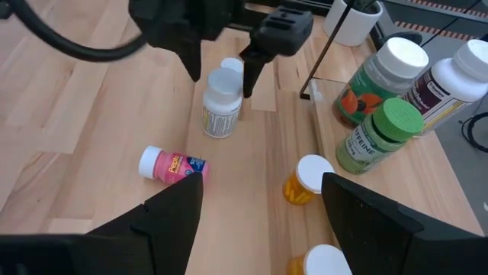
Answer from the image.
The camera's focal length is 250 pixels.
Query: Give me the range from the camera to the green bottle at [389, 127].
Result: Approximately 243 mm.
Query: how long is the green bottle at [389, 127] actually, not in the image
Result: Approximately 102 mm.
Query: Is the smaller white bottle at [223, 95]'s width under 100 mm? True or false?
Result: True.
Query: Need the smaller white bottle at [223, 95]'s length.
Result: Approximately 107 mm.
Query: What's the camera depth reading for the small white bottle at [451, 86]?
Result: Approximately 287 mm.
